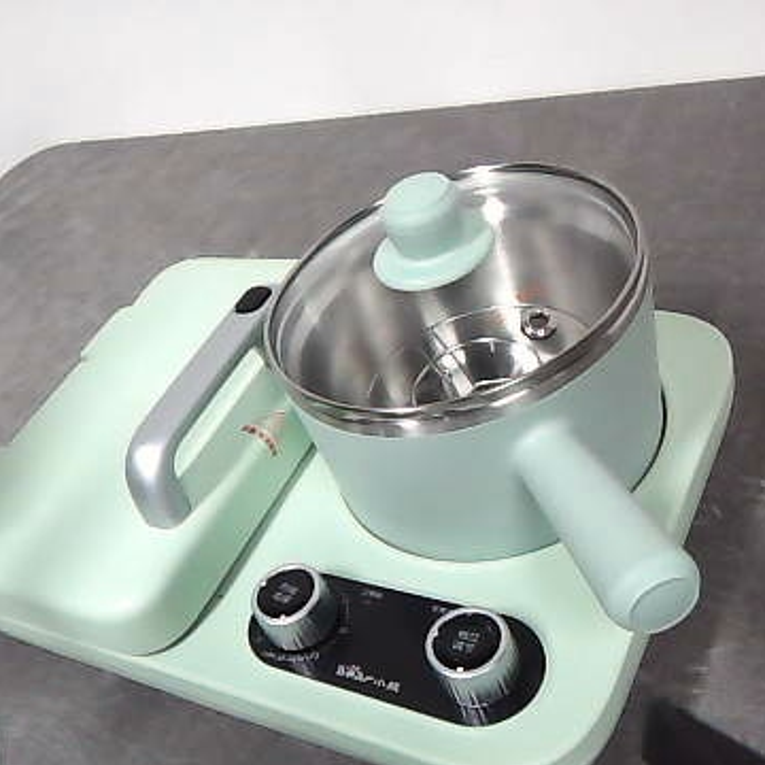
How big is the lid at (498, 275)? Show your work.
True span ≈ 15.5 cm
Edges: (276, 371), (636, 217)
Span in the image = sqrt((636 - 276)^2 + (371 - 217)^2) = 392 px
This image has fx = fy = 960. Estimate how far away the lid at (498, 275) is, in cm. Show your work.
Distance from the camera = focal length * true span / span in the image = 960 * 15.5 / 392 = 38.0 cm
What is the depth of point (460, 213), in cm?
36.5
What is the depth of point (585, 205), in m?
0.394
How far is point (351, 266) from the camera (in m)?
0.432
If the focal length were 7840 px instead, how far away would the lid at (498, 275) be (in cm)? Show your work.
Distance from the camera = focal length * true span / span in the image = 7840 * 15.5 / 392 = 310.0 cm
